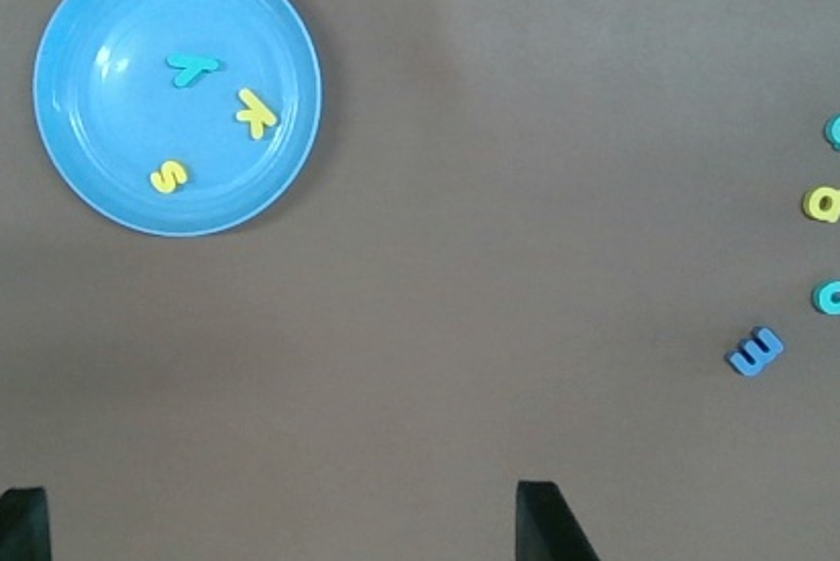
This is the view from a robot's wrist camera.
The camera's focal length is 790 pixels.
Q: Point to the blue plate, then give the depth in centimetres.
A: (96, 182), 56 centimetres
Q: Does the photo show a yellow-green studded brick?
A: no
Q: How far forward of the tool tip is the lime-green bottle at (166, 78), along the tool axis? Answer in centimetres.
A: lime-green bottle not visible
